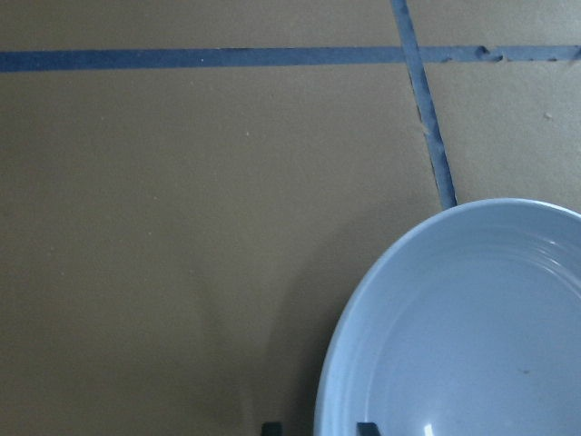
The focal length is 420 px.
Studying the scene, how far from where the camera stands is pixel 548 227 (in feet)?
0.65

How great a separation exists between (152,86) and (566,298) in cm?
22.5

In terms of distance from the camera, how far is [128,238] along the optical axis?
0.576ft

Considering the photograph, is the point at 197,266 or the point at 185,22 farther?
the point at 185,22

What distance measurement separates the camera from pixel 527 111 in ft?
0.80

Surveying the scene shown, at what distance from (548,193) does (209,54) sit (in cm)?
19.6

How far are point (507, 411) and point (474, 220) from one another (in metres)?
0.09

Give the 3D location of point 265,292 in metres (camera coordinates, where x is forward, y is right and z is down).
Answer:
(0.184, -0.011, 0.031)

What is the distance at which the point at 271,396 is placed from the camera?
0.17 meters

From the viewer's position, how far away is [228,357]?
0.573ft

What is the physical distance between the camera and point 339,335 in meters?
0.17

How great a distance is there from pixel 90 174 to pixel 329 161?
0.353ft

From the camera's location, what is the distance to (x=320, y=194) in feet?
0.66

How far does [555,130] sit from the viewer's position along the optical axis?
0.24 meters

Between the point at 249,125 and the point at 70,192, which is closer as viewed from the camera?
the point at 70,192

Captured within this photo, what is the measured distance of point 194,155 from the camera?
0.19 meters

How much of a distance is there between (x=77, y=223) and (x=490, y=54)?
23.7cm

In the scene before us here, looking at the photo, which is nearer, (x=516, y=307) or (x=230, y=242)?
(x=230, y=242)

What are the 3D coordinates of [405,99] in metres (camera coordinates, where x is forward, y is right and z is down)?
(0.224, 0.061, -0.064)

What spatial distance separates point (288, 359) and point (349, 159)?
0.323 feet

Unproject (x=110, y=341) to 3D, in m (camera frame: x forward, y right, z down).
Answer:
(0.165, -0.071, 0.047)
